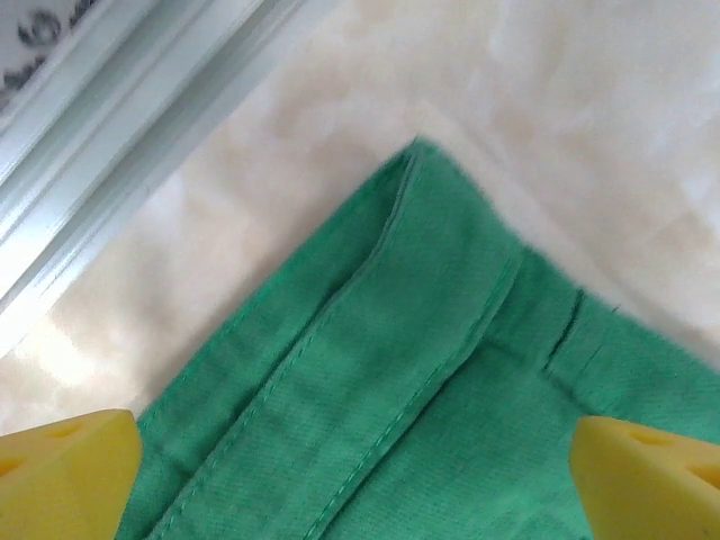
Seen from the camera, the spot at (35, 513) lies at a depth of 7 cm.
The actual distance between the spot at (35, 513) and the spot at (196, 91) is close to 10 cm.
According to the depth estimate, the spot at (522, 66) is 11 cm from the camera.
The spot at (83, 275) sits 11 cm from the camera.
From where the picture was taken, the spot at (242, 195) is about 11 cm away.
